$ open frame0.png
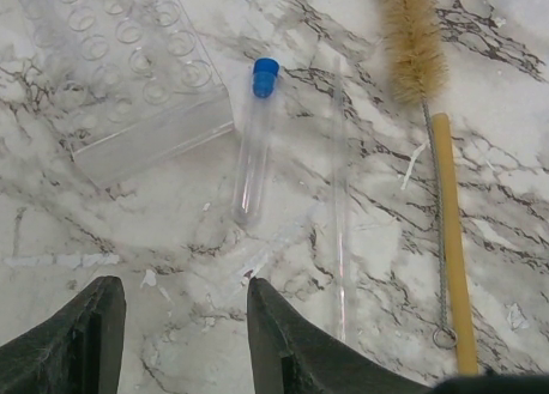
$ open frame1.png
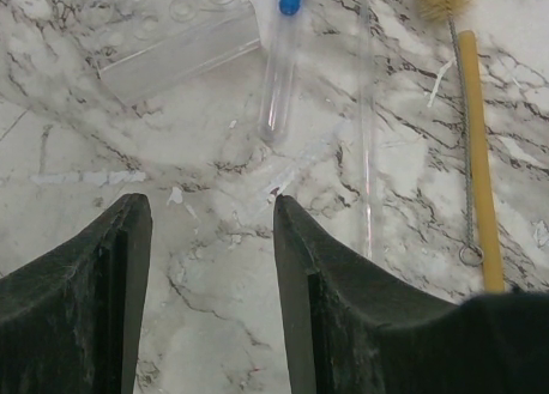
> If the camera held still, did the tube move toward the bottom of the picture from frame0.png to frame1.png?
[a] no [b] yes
[a]
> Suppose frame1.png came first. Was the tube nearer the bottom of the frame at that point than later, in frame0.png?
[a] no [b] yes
[a]
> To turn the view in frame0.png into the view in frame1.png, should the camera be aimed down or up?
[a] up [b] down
[b]
